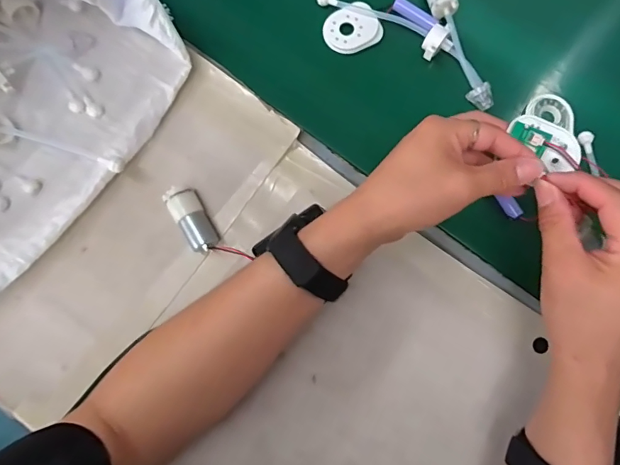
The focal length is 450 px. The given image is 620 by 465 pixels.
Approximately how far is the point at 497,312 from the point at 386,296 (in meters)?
0.10

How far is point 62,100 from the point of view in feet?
1.45

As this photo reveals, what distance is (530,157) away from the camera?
30.7 cm

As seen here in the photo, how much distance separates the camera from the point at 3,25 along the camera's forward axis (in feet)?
1.48

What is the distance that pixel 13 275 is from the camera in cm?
40.5

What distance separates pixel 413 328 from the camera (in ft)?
1.33

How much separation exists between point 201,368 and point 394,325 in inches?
6.84

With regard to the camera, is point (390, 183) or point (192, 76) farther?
point (192, 76)

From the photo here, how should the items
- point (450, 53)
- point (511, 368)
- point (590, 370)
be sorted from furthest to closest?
point (450, 53) → point (511, 368) → point (590, 370)

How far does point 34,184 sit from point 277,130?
226 mm

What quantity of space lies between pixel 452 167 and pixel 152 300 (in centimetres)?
28.3

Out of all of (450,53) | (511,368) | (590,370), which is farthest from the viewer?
(450,53)

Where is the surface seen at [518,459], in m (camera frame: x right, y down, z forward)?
(0.149, 0.161, 0.319)

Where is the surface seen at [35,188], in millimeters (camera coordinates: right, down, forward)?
(-248, -42, 427)

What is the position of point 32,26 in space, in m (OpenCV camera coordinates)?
(-0.273, -0.205, 0.456)

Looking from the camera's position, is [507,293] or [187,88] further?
[187,88]

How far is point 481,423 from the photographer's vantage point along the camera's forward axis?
0.39 m

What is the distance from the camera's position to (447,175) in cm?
28.8

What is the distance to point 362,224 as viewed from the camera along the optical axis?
11.87 inches

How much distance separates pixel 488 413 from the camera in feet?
1.27

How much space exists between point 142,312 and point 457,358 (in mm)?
282

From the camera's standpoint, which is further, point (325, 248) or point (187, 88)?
point (187, 88)

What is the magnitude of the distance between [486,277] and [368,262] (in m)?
0.11
